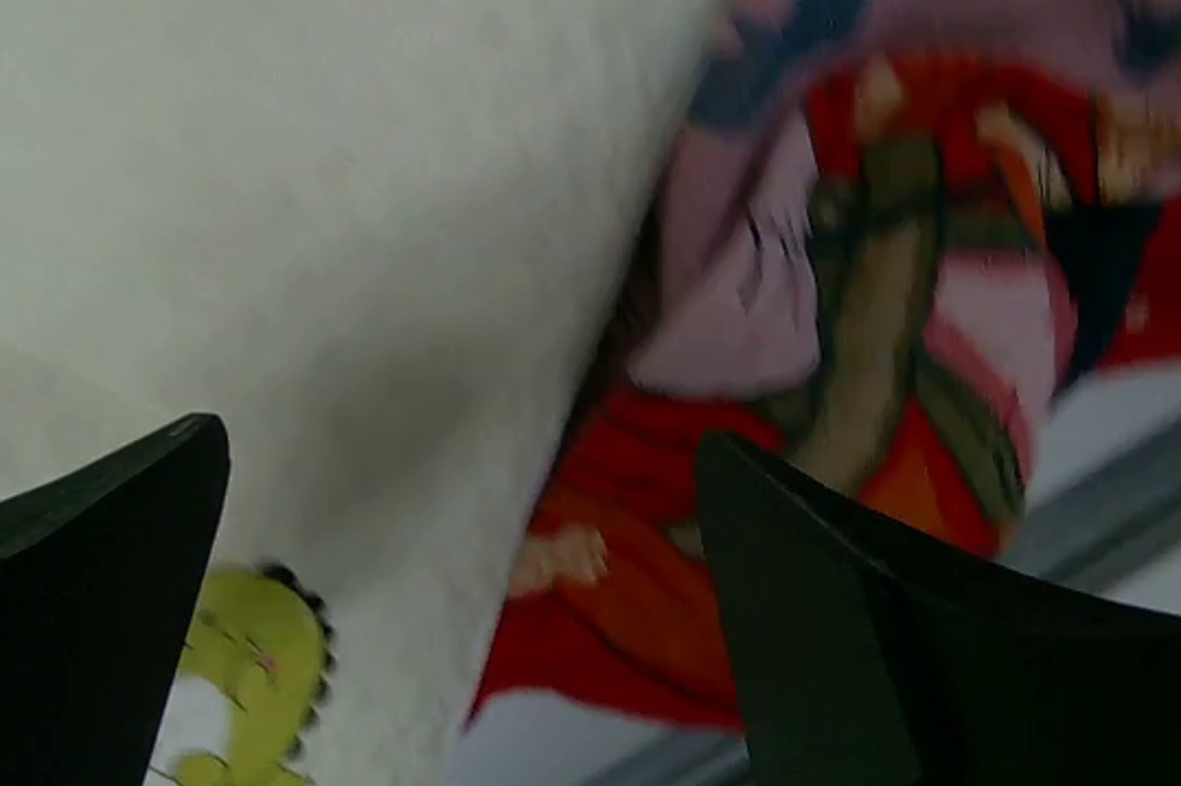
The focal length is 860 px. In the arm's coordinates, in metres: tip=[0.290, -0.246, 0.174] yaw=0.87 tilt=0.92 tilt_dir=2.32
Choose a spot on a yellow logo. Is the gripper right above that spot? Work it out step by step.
Yellow logo: at (250, 697)
Where the gripper would land: (431, 419)
Offset right in the picture ≈ -0.041 m
Offset up in the picture ≈ -0.065 m
Picture right, in the arm's axes = (cos(yaw), sin(yaw)) = (cos(0.87), sin(0.87)) = (0.645, 0.764)
Picture up, in the arm's axes = (-sin(yaw), cos(yaw)) = (-0.764, 0.645)
Move = offset right × picture right + offset up × picture up = -0.041 × (0.645, 0.764) + (-0.065) × (-0.764, 0.645) = (0.023, -0.073) m
Goal = tip + move = (0.290, -0.246) + (0.023, -0.073) = (0.313, -0.319) m
Distance to move = √(0.023² + (-0.073)²) = 0.077 m
Lined up (within 0.02 m)? 0.077 ≥ 0.02, so no
